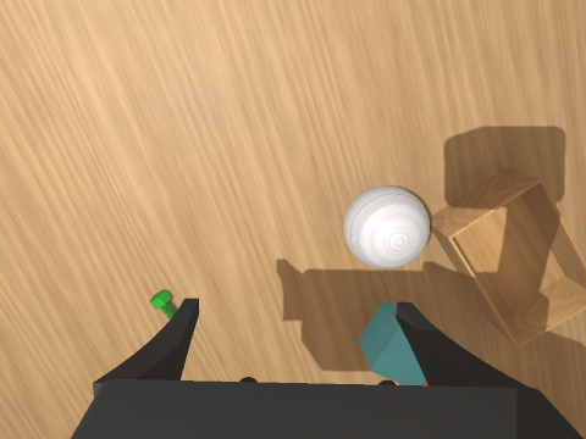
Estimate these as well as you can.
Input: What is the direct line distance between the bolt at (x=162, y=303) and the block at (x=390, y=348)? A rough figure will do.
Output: Measured in 3D, the distance from the bolt at (x=162, y=303) to the block at (x=390, y=348) is 190 mm.
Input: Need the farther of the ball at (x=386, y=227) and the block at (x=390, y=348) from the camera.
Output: When the ball at (x=386, y=227) and the block at (x=390, y=348) are compared by camera distance, the farther is the block.
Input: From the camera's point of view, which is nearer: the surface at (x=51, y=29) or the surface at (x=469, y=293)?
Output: Of the surface at (x=469, y=293) and the surface at (x=51, y=29), the one nearer the lens is the surface at (x=51, y=29).
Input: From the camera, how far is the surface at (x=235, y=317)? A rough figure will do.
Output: In camera coordinates, the surface at (x=235, y=317) has a depth of 375 mm.
